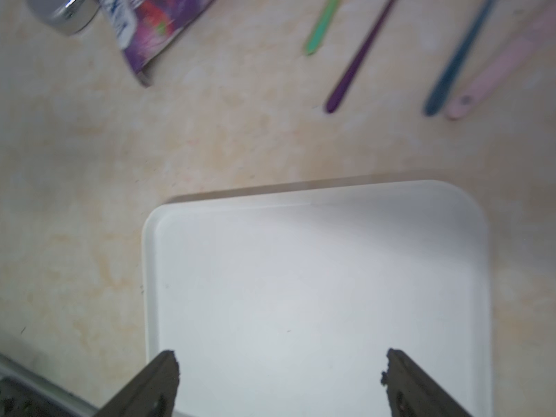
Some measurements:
(1) The white tray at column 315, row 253 within 9 inches of the fingers' ends?
Solution: yes
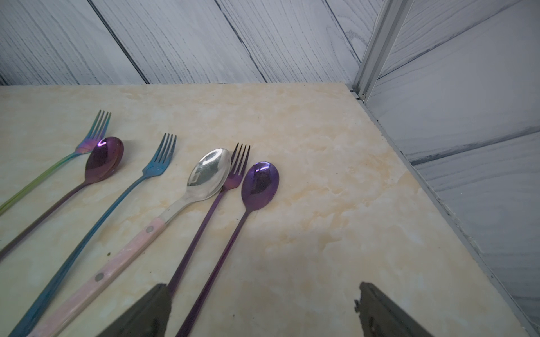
(2) The purple fork at column 206, row 225 within 6 inches of the fingers' ends?
Solution: yes
